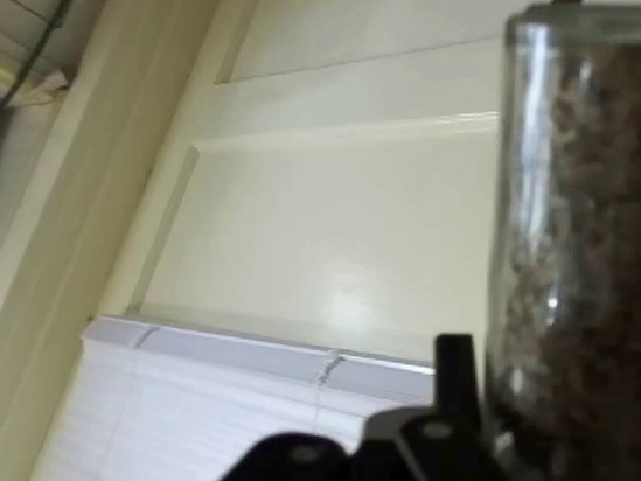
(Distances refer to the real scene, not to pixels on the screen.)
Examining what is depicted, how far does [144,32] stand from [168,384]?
601 mm

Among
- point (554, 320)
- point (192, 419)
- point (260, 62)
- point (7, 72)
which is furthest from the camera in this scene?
point (7, 72)

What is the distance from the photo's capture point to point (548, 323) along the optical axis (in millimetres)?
124

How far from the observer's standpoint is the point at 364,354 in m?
0.848

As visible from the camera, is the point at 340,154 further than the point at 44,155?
No

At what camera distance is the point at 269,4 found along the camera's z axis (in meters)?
1.327

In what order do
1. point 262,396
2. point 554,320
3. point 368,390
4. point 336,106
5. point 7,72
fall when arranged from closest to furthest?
point 554,320 → point 368,390 → point 262,396 → point 336,106 → point 7,72

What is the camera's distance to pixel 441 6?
3.283 feet

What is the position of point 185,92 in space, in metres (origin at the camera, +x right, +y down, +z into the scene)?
(-0.207, -0.229, 1.398)

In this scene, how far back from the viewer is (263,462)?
0.379 feet

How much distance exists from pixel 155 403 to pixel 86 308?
0.990 feet

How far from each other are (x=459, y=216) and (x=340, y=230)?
17.9 cm

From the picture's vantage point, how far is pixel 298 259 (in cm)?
102.4

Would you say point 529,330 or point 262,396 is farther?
point 262,396

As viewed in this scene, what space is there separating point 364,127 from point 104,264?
20.16 inches

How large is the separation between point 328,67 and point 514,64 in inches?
40.29

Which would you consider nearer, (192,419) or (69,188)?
(192,419)

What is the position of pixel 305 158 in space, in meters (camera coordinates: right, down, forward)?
(-0.017, -0.102, 1.096)

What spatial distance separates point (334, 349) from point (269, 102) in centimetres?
44.2

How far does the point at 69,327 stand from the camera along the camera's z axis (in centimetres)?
130.0

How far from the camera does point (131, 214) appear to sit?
135.1 cm

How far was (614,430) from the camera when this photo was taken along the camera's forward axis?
120 mm

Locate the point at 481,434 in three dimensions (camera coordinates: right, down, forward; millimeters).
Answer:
(27, 32, 138)
